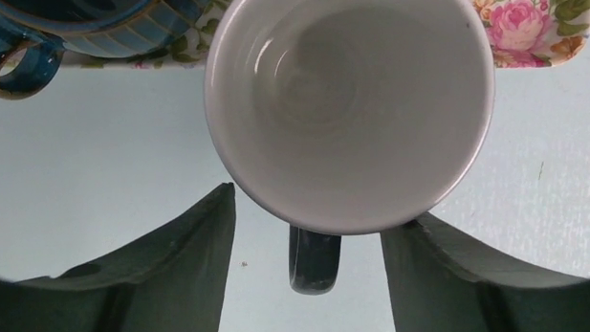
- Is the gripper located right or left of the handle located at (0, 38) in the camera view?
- Right.
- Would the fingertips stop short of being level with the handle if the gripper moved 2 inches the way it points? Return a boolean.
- False
